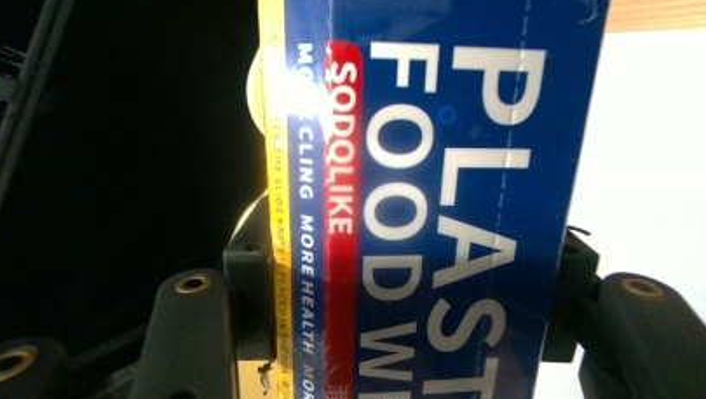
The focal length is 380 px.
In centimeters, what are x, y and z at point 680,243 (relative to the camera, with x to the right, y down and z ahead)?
(23.0, 3.1, 26.4)

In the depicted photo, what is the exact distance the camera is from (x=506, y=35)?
0.06 metres

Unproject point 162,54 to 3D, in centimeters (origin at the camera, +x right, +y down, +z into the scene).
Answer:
(-43.3, -33.0, 86.1)

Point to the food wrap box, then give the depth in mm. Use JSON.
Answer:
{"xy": [455, 201], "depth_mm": 64}

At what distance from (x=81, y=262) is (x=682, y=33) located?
1077 millimetres

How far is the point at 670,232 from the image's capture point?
268 mm

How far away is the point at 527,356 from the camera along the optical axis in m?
0.07

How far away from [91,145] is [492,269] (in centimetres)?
96.9

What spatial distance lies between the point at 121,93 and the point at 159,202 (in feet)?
0.85

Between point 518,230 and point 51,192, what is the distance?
0.99 meters

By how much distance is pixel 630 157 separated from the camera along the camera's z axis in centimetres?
29.7

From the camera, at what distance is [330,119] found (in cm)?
5.9

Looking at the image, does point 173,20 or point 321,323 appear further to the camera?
point 173,20

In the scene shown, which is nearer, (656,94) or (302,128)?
(302,128)

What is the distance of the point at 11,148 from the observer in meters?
0.75

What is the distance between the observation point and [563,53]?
5.8cm

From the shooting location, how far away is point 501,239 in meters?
0.07

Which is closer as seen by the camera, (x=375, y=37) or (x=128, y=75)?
(x=375, y=37)
